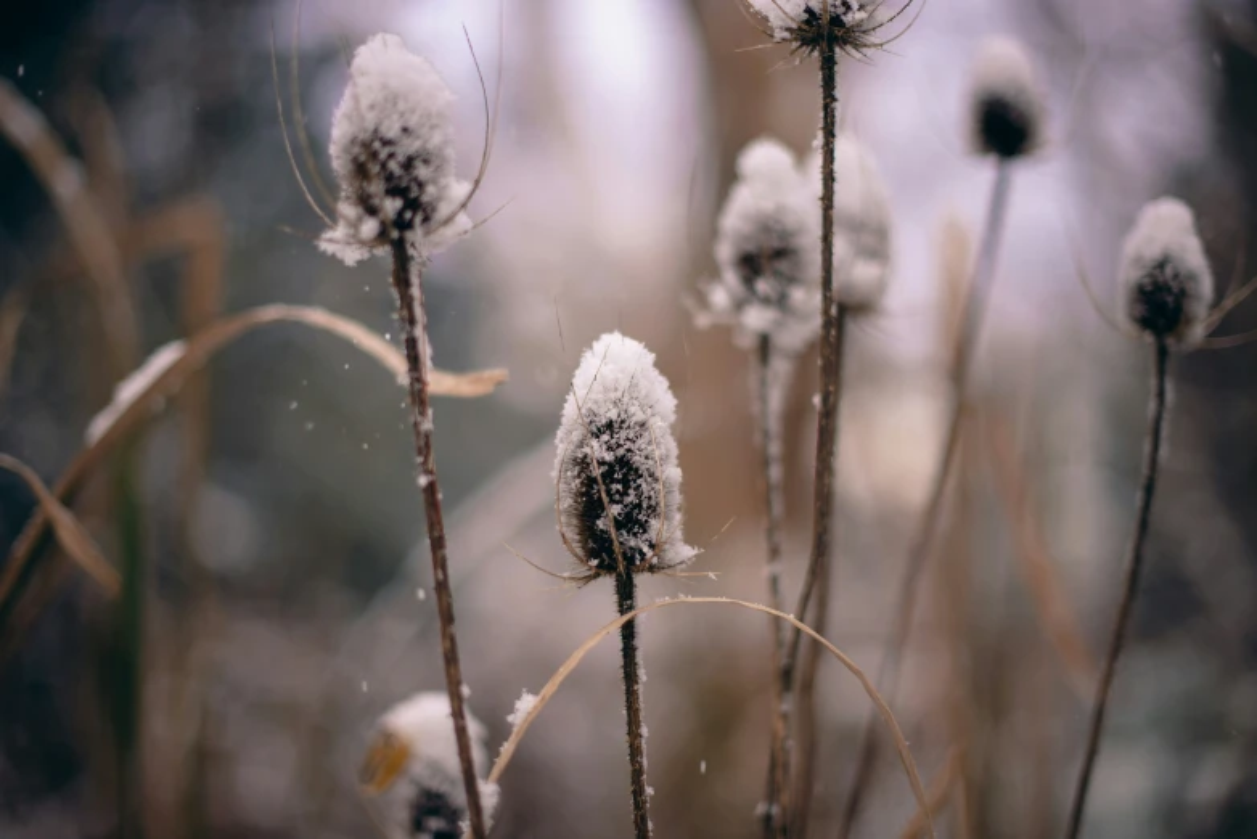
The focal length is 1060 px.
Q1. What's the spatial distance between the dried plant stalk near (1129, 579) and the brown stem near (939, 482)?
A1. 8.4 centimeters.

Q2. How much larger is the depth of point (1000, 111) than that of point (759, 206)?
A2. 6.7 centimeters.

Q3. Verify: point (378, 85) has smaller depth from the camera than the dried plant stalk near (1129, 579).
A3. Yes.

